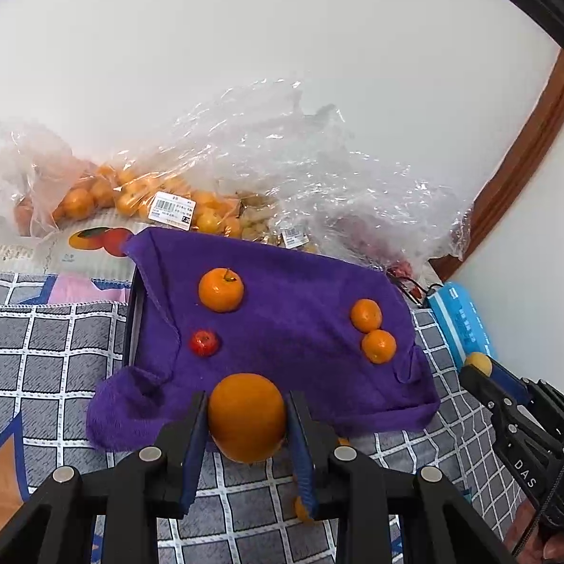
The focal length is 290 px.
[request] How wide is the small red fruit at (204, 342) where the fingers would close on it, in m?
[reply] 0.024 m
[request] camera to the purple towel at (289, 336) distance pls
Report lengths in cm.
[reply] 30.1 cm
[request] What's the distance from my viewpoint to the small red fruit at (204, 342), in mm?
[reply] 245 mm
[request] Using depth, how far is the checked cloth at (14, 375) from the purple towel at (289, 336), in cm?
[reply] 26.7 cm
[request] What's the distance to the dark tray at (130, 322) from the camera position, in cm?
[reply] 22.8 cm
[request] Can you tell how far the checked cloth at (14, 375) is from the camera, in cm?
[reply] 18.6 cm
